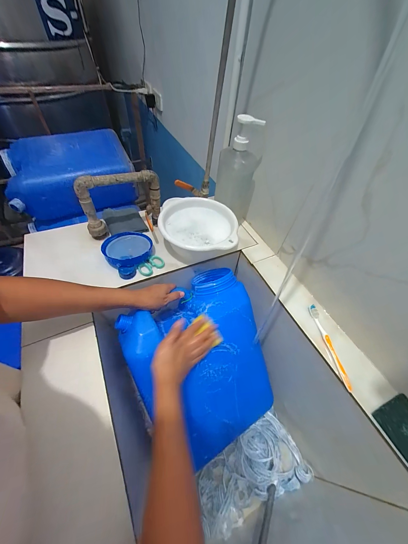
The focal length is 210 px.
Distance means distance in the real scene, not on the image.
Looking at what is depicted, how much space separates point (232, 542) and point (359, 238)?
81.1 cm

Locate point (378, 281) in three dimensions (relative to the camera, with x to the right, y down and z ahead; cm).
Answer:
(31.8, 1.7, 38.4)

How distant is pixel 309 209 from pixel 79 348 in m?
0.577

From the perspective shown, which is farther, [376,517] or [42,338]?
[376,517]

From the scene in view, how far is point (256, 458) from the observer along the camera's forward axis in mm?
615

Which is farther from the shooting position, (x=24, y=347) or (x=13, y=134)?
(x=13, y=134)

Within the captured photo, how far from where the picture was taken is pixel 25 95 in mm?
1129

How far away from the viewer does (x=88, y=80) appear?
138.9 cm

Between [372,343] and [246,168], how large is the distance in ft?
1.552

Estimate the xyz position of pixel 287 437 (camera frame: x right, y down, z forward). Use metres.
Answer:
(0.238, 0.469, 0.599)

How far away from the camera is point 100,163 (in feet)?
2.466

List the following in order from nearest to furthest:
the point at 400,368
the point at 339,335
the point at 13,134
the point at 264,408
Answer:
1. the point at 400,368
2. the point at 339,335
3. the point at 264,408
4. the point at 13,134

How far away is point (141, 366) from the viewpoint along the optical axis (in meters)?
0.416

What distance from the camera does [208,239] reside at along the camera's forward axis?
0.544 meters

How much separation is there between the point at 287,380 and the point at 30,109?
180.5 cm

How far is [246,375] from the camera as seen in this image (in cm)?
52.9

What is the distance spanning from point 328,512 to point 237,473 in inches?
8.97

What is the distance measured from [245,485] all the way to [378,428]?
430mm

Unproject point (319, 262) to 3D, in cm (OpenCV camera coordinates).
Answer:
(26.3, -2.1, 48.0)

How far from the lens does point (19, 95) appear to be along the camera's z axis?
1146 millimetres

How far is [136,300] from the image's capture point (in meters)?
0.422

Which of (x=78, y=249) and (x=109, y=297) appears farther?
(x=78, y=249)

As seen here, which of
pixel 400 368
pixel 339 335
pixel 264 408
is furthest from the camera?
pixel 264 408
